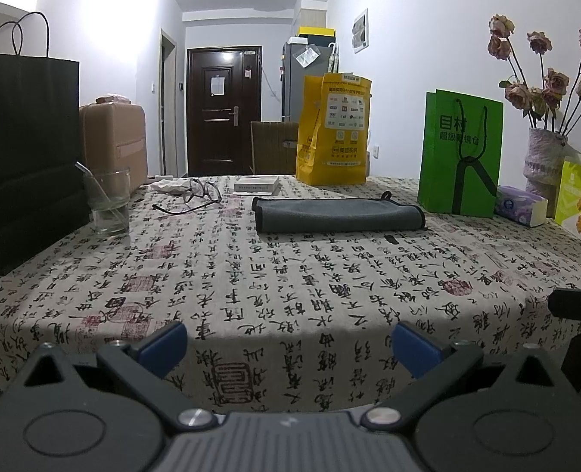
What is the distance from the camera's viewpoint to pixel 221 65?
444.4cm

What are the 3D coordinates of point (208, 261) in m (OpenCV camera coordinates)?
(-0.106, 0.032, 0.406)

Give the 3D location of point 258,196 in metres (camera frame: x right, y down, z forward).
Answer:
(-0.074, -0.092, 0.738)

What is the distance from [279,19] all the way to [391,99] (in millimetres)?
3377

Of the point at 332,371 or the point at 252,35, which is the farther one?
the point at 252,35

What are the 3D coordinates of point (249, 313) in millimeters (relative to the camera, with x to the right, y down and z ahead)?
(-39, 73, 297)

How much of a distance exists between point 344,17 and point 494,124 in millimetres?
2889

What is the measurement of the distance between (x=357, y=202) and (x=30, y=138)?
0.590 metres

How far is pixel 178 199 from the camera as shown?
70.1 cm

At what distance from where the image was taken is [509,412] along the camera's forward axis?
0.162ft

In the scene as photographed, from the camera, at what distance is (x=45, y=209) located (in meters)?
0.416

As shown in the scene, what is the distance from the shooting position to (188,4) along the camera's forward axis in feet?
11.612

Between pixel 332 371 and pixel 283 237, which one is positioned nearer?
pixel 332 371

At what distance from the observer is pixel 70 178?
474 mm

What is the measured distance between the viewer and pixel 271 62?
4.480 m

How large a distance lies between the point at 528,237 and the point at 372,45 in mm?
2182

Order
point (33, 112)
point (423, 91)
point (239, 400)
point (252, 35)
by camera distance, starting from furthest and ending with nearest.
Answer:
point (252, 35) > point (423, 91) > point (33, 112) > point (239, 400)

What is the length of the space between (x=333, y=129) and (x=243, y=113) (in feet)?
14.073

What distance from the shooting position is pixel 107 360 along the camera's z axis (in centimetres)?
7.5

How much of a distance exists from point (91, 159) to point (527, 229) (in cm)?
95.3

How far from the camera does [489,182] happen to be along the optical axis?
2.012 ft

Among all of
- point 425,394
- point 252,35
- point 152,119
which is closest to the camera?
point 425,394
